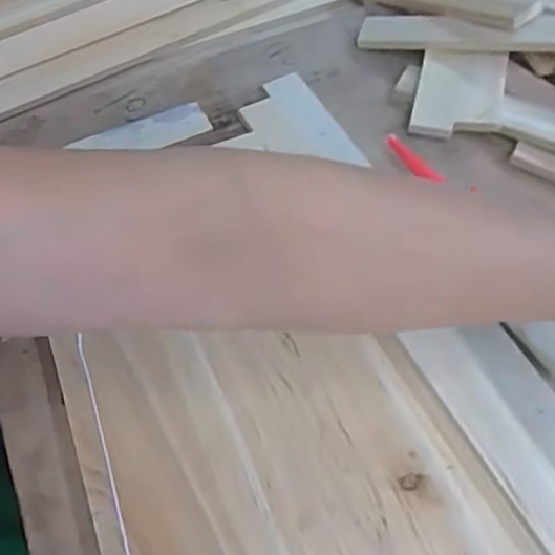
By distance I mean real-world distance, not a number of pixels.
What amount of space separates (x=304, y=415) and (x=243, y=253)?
0.172 m

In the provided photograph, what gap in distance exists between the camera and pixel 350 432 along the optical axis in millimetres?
393

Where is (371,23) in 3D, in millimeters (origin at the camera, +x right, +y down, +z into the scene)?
(71, -202, 529)

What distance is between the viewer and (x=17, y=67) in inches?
19.34

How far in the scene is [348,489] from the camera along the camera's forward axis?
38.1 centimetres

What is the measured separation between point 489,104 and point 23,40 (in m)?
0.350

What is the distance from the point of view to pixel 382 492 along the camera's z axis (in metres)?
0.383

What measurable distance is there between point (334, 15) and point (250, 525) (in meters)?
0.402

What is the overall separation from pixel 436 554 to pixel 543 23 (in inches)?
13.57

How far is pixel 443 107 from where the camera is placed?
48.6 centimetres

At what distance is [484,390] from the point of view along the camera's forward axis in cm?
40.3

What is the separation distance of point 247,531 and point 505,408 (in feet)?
0.500

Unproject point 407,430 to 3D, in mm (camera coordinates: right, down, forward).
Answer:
(64, 79, 397)

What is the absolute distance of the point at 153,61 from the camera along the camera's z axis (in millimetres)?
524

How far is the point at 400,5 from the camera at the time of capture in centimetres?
53.6

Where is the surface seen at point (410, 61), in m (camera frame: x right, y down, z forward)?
(0.096, -0.166, 0.517)

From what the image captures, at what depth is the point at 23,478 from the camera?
374mm

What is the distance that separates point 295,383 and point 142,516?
0.110 metres
